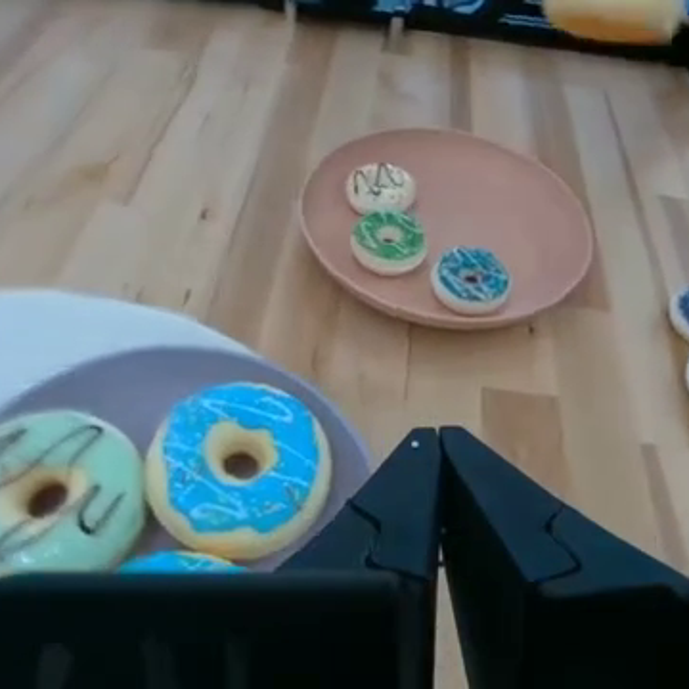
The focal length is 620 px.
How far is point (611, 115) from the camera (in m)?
0.57
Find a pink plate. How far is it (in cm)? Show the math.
Location: (498, 203)
Opposite edges: (306, 183), (582, 275)
Apparent size = sqrt((582 - 306)^2 + (275 - 183)^2) = 291 px
Real size ≈ 19.3 cm
Distance = focal length * real size / apparent size = 620 * 19.3 / 291 = 41.1 cm
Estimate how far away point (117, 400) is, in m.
0.31
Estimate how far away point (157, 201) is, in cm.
43.0
